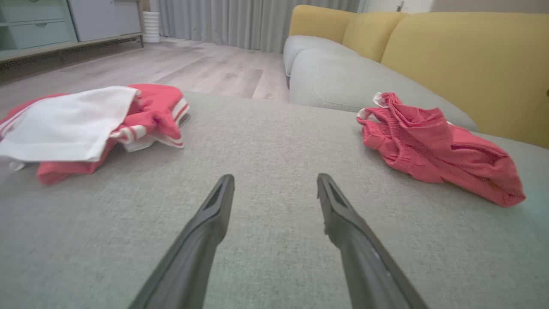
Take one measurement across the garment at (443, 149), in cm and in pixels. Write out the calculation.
Physical size ≈ 7.2 cm
Edges: (428, 182), (455, 125)
Size in pixels = √((455 - 428)² + (182 - 125)²) = 63 px
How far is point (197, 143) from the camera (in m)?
0.249
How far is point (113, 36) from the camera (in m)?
1.942
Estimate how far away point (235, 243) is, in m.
0.158
